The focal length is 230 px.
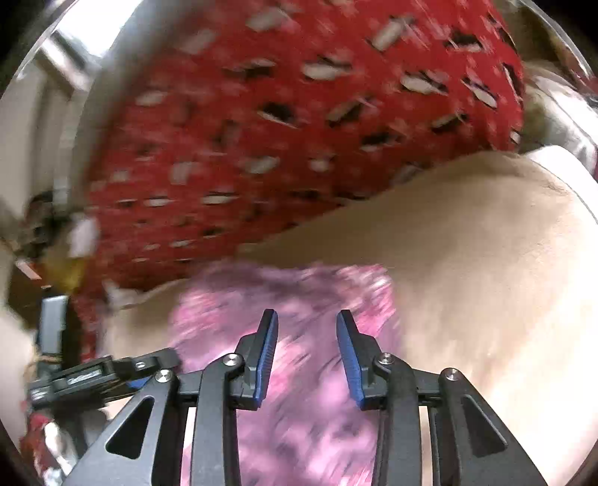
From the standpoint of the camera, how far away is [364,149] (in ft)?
0.744

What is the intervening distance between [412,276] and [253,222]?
241mm

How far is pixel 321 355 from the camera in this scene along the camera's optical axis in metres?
0.132

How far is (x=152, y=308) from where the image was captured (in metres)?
0.378

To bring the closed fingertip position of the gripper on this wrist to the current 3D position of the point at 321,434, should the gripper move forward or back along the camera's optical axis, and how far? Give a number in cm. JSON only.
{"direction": "back", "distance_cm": 2.5}

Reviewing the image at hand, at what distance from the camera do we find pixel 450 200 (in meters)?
0.162

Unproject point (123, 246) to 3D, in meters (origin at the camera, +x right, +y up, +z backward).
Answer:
(-0.392, 0.020, -0.390)

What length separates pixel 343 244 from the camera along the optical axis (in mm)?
207

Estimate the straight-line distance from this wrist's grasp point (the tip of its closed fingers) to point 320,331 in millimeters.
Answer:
20

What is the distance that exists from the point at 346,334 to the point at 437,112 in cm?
23.3

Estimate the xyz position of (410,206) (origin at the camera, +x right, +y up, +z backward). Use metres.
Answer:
(0.095, 0.043, -0.184)

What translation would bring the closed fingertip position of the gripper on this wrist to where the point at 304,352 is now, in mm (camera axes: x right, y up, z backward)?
(0, -25, -8)

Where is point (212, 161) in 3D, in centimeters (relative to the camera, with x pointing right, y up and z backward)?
(-11.0, 11.4, -24.7)

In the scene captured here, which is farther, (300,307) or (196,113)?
(196,113)

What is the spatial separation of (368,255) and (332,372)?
99mm

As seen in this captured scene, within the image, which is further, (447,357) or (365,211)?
(365,211)

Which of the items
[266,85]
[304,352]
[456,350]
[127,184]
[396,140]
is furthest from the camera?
[127,184]

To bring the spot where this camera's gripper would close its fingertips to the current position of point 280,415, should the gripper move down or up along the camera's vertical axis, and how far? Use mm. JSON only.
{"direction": "down", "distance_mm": 64}

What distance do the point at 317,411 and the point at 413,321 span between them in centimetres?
8.2

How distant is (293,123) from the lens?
209 millimetres

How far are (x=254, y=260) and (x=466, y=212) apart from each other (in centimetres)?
22.8

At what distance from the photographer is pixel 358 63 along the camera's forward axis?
6.01 inches

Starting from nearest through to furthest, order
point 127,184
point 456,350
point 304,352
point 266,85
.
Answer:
point 456,350 → point 304,352 → point 266,85 → point 127,184

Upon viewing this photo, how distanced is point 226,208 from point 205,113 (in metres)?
0.138

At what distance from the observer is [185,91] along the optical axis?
6.85 inches

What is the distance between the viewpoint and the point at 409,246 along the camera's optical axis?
164 millimetres

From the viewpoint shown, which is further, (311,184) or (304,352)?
(311,184)
